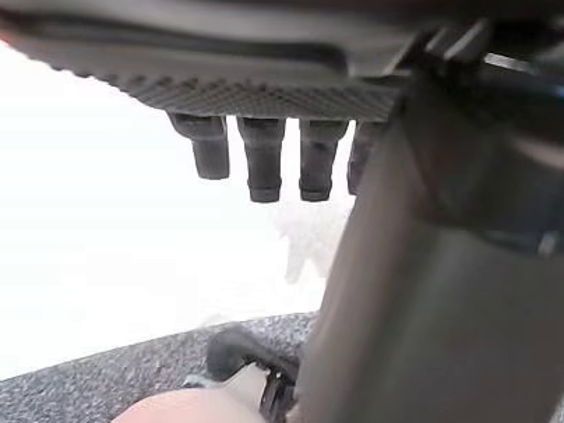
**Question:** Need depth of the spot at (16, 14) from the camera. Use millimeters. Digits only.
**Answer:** 60

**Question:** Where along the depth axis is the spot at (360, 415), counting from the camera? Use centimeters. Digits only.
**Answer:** 6.7

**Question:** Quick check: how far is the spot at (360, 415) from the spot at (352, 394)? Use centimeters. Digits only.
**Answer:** 0.4

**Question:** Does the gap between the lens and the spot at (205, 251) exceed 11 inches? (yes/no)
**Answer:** yes

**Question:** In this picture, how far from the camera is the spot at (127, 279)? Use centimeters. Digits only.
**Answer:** 51.2

